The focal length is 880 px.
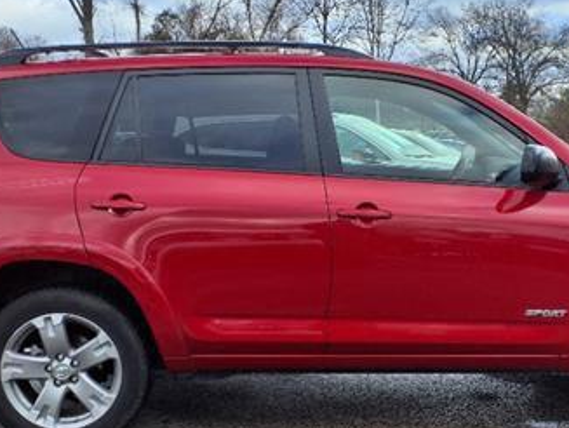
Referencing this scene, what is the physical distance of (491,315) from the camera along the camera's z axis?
3864 mm

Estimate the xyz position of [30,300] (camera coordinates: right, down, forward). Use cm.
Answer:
(-114, 39, 401)

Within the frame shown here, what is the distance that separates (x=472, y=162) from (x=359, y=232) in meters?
0.63

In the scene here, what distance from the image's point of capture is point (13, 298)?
13.5 feet

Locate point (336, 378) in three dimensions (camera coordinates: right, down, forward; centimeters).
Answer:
(32, 100, 525)

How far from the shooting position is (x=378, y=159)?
397 centimetres

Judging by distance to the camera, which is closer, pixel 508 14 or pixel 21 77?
pixel 21 77

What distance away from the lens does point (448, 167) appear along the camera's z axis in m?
3.97

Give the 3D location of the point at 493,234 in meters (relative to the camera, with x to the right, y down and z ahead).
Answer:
(0.92, 0.09, 3.79)

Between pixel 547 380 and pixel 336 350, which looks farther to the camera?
pixel 547 380

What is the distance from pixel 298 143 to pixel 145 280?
36.3 inches

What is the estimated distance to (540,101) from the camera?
235ft

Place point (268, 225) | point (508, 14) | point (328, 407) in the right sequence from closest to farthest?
1. point (268, 225)
2. point (328, 407)
3. point (508, 14)

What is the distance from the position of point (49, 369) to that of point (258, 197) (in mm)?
1241

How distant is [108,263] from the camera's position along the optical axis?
3917 millimetres

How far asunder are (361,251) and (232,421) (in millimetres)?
1271

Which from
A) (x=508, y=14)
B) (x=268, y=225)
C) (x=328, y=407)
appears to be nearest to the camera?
(x=268, y=225)

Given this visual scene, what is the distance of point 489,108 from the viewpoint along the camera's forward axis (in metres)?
4.02

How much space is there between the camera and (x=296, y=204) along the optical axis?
12.7 feet

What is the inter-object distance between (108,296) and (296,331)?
894mm

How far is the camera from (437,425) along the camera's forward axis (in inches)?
170

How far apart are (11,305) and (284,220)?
131 centimetres

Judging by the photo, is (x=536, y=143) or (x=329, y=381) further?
(x=329, y=381)
